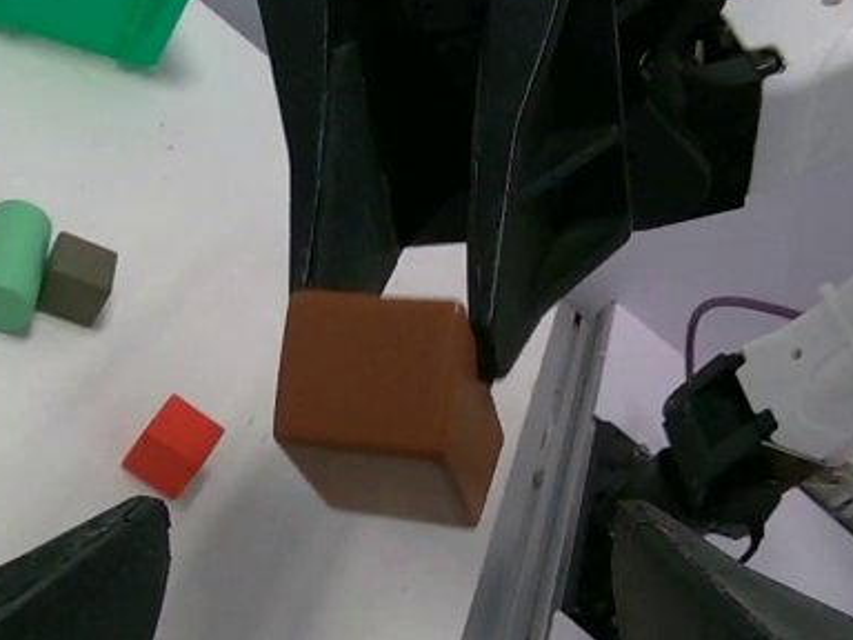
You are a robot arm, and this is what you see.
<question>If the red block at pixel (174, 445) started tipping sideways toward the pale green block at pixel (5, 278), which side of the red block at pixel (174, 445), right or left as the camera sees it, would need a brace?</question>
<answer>Left.</answer>
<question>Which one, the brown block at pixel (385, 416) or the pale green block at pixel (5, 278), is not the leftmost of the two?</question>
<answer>The brown block.</answer>
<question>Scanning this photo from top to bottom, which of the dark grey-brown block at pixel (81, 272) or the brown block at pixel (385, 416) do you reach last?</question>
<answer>The brown block.</answer>
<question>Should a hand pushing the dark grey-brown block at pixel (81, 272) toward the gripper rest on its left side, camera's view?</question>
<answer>Yes.</answer>
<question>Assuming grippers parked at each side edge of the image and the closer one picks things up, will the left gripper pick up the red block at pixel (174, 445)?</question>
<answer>Yes.</answer>
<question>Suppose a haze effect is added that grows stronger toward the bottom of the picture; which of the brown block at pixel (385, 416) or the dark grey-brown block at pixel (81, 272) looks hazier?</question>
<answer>The brown block.</answer>
